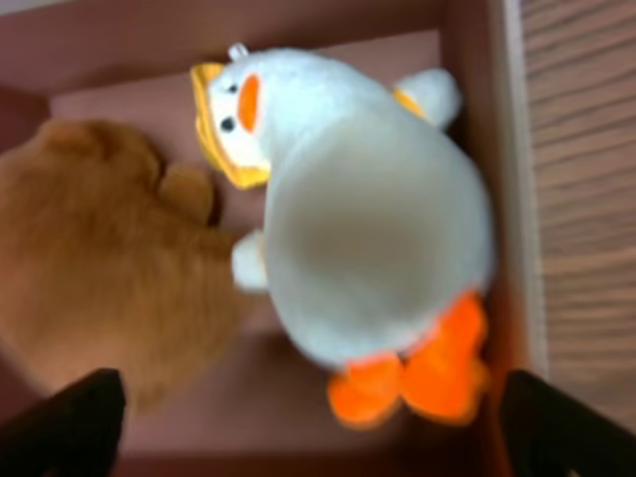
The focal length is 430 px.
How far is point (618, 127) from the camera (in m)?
0.173
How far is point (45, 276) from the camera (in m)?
0.127
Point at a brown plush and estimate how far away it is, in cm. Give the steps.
Pixel: (92, 257)
Endpoints: (24, 145), (185, 381)
Apparent size = √((185 − 24)² + (381 − 145)²) = 286 px
True size ≈ 9.3 cm
Depth = focal length × true size / apparent size = 430 × 9.3 / 286 = 14.0 cm
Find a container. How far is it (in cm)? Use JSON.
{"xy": [4, 64], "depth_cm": 15.4}
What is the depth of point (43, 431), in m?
0.069
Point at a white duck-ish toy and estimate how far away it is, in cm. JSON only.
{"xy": [369, 257], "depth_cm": 12.2}
